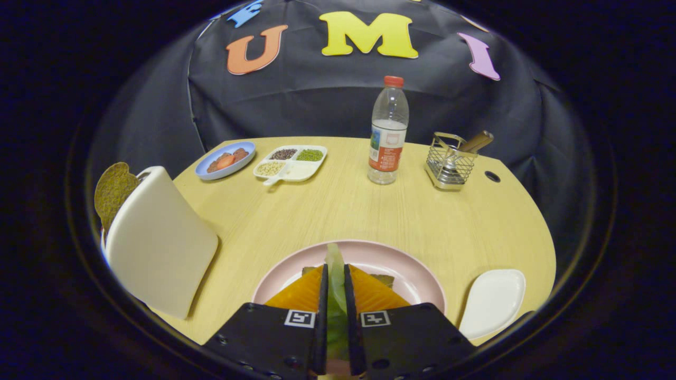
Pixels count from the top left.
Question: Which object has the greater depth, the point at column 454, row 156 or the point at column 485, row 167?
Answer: point at column 485, row 167

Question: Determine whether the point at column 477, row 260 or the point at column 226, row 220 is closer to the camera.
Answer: point at column 477, row 260

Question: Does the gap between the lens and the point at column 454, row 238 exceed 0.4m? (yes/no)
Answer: No.

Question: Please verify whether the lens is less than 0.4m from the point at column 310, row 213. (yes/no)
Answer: Yes.

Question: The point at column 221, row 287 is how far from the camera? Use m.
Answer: 0.15

